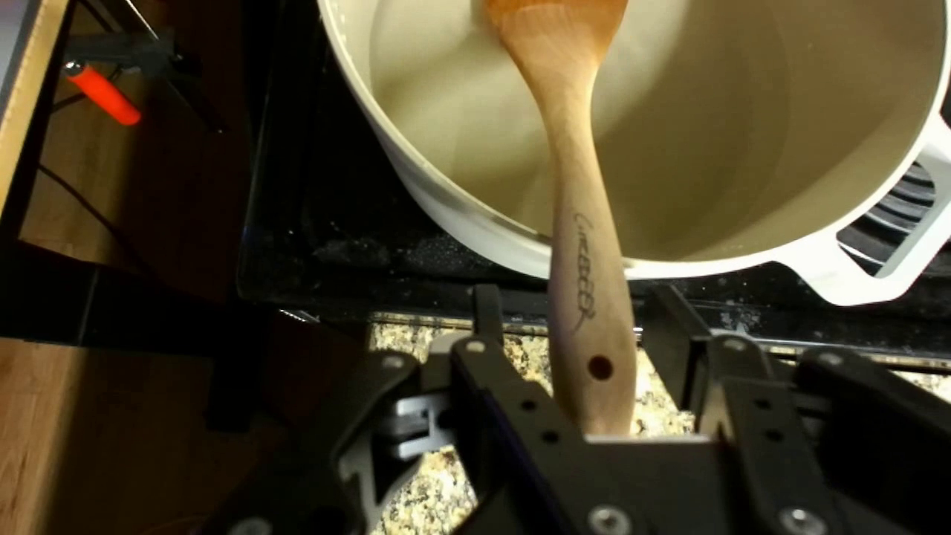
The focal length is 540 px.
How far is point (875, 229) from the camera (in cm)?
31.8
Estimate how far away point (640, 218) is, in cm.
28.8
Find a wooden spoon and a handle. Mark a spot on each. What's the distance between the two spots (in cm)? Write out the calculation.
Wooden spoon: at (556, 32), depth ≈ 22.1 cm
Handle: at (592, 340), depth ≈ 15.0 cm
Offset in the image plane ≈ 11.6 cm
Depth offset = 22.1 − 15.0 = 7.1 cm
Straight-line distance = √(offset in the image plane² + depth offset²) = √(11.6² + 7.1²) = 13.6 cm
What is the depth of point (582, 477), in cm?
7.7
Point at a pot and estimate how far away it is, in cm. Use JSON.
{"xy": [767, 99], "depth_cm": 29.6}
